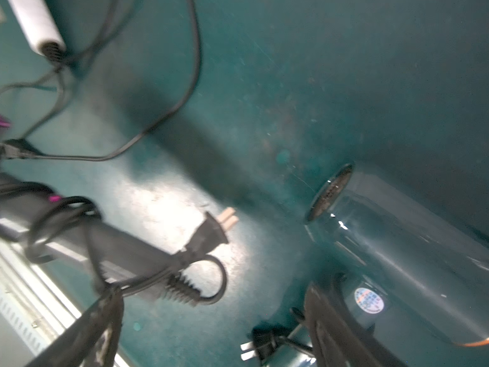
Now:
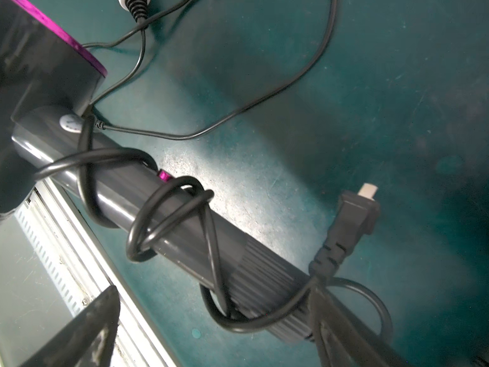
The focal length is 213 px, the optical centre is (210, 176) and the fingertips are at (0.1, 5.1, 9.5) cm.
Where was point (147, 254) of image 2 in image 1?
[48, 258]
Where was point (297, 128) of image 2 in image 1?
[188, 141]
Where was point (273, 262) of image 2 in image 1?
[143, 249]
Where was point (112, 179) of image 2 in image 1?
[12, 206]
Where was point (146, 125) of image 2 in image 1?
[73, 151]
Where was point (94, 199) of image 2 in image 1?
out of view
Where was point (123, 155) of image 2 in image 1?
[18, 188]
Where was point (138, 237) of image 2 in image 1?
[31, 244]
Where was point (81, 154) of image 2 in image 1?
out of view
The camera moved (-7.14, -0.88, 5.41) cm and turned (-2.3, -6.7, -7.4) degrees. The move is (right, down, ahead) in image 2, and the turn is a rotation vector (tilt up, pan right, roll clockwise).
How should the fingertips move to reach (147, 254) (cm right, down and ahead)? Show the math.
Same point in image 1: (48, 258)
Lens distortion: small
Corrected for the turn = (48, 258) rotated by (2.3, 6.7, 7.4) degrees = (78, 224)
Parallax in x = 78 - 147 = -69 px
Pixels from centre = 78 - 210 = -132 px
Depth = (focal length * move right - pixels from centre * move ahead) / parallax = (213 * (-7.14) - (-132) * 5.41) / (-69) = (-1520.82 - (-714.12)) / (-69) = -806.7 / (-69) = 11.7 cm
Right of the camera ~ -3.5 cm
Down from the camera ~ 4.0 cm
Offset = (right, down, depth) - fingertips = (-3.5, 4.0, 11.7) - (0.1, 5.1, 9.5) = (-3.6, -1.1, 2.2) cm
Is that point where the fingertips would close? no
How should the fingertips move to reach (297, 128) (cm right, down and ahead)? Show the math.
Same point in image 1: (188, 141)
Lens distortion: small
Corrected for the turn = (188, 141) rotated by (2.3, 6.7, 7.4) degrees = (218, 131)
Parallax in x = 218 - 297 = -79 px
Pixels from centre = 218 - 210 = 8 px
Depth = (focal length * move right - pixels from centre * move ahead) / parallax = (213 * (-7.14) - 8 * 5.41) / (-79) = (-1520.82 - 43.28) / (-79) = -1564.1 / (-79) = 19.8 cm
Right of the camera ~ 8.0 cm
Down from the camera ~ -4.2 cm
Offset = (right, down, depth) - fingertips = (8.0, -4.2, 19.8) - (0.1, 5.1, 9.5) = (7.9, -9.3, 10.3) cm
Is that point where the fingertips would close? no
